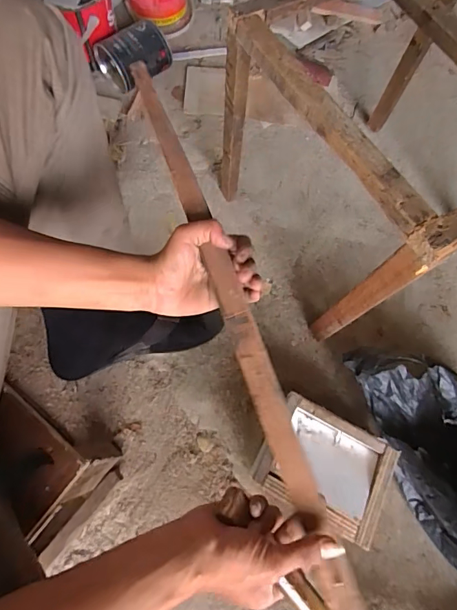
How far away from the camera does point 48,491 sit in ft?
1.665

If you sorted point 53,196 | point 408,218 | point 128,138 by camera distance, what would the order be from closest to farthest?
point 408,218, point 53,196, point 128,138

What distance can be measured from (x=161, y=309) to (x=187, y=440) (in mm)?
344

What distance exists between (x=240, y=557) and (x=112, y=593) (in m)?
0.100

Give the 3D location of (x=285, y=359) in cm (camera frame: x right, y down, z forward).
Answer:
(9.5, 8.1, 72.2)

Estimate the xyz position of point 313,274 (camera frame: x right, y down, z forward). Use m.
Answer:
(0.157, -0.063, 0.778)

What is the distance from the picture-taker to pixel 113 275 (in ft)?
1.336

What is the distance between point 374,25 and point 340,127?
0.843m

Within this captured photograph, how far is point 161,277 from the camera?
416 mm

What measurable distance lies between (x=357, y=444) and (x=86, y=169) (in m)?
0.510

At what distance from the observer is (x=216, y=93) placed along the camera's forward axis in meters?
0.873

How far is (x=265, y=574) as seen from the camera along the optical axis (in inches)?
15.18

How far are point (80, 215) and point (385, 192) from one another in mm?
378

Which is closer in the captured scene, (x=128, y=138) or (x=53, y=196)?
(x=53, y=196)

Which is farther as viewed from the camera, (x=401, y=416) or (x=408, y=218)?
(x=401, y=416)

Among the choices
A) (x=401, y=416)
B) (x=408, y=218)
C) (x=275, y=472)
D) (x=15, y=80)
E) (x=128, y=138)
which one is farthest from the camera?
(x=128, y=138)

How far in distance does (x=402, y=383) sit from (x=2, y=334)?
0.537 metres

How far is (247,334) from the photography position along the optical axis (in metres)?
0.434

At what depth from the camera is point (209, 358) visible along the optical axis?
723mm

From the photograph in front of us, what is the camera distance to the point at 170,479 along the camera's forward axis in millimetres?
713

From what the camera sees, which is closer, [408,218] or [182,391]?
[408,218]

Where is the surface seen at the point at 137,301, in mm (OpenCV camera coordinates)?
(-91, -8, 432)

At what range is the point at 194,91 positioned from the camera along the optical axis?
0.876 m
